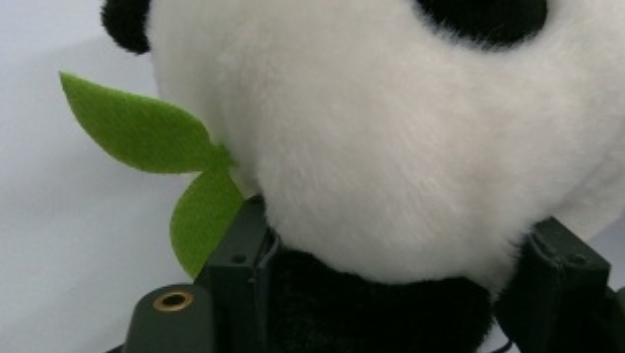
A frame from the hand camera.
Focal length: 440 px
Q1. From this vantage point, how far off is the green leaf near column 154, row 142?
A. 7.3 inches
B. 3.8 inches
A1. B. 3.8 inches

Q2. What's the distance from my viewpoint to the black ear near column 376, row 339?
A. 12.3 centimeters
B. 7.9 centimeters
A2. B. 7.9 centimeters

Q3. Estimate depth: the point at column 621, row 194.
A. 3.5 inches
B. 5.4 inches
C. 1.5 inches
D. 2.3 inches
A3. A. 3.5 inches

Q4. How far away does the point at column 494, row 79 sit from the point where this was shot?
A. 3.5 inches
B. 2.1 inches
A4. A. 3.5 inches

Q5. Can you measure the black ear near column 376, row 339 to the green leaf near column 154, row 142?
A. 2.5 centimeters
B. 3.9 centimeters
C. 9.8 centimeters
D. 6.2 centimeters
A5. D. 6.2 centimeters

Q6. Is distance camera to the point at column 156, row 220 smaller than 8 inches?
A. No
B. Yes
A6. B. Yes

